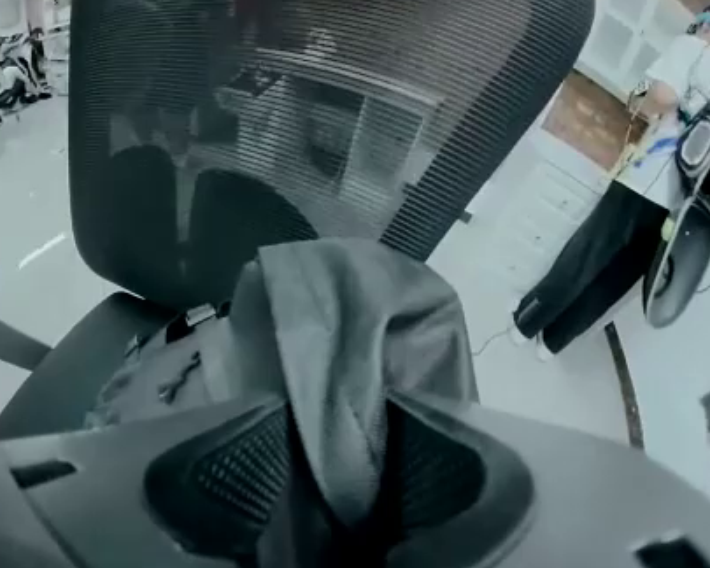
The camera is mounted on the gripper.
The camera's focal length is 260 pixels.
Of the spot at pixel (370, 151) and the spot at pixel (256, 241), the camera is closer to the spot at pixel (370, 151).
Looking at the spot at pixel (423, 107) and the spot at pixel (561, 230), the camera sits closer to the spot at pixel (423, 107).
Of the spot at pixel (418, 32) and the spot at pixel (169, 67), the one sitting further away is the spot at pixel (169, 67).
